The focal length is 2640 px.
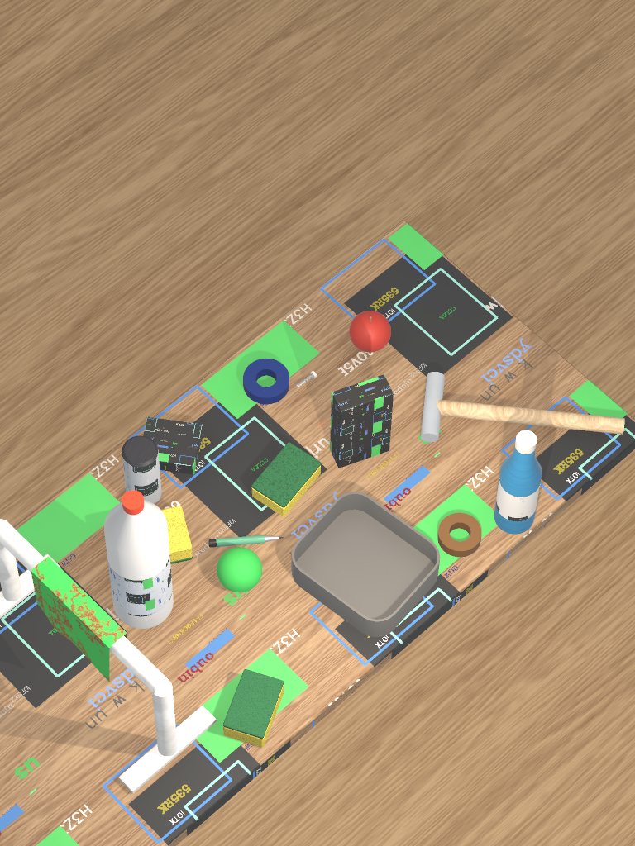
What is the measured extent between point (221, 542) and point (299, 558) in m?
0.118

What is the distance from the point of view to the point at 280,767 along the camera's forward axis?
4594 mm

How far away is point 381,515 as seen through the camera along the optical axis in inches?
153.65

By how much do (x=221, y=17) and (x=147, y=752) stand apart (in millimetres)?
2145

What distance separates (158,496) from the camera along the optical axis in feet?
12.889

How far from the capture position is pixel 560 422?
3.997m

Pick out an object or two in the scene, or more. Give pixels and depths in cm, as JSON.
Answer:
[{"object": "box", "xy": [360, 420], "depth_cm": 387.7}]

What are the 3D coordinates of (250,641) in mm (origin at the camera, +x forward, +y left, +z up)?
(3829, 97, -318)

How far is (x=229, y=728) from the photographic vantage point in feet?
12.210

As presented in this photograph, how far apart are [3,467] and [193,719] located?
1.255 m

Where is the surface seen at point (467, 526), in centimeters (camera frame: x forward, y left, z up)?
(391.1, -22.3, -15.4)

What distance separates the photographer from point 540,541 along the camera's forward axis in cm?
482.4

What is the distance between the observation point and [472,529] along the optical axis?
12.808 feet

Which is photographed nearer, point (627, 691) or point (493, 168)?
point (627, 691)

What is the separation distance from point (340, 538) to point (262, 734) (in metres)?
0.353

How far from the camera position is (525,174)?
524.0 cm

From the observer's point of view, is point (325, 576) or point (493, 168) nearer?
point (325, 576)

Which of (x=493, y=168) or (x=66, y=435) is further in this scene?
(x=493, y=168)
